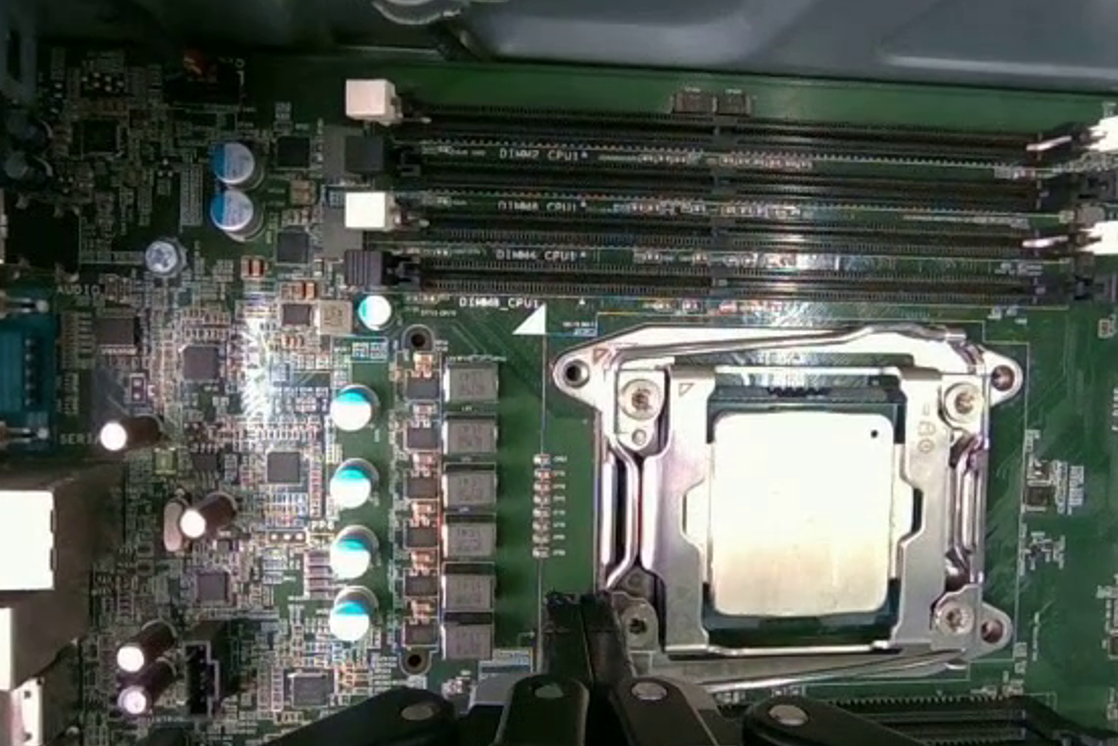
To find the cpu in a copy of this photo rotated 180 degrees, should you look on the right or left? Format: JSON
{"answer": "left"}
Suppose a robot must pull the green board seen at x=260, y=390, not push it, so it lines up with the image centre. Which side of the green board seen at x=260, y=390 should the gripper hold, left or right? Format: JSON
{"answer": "right"}
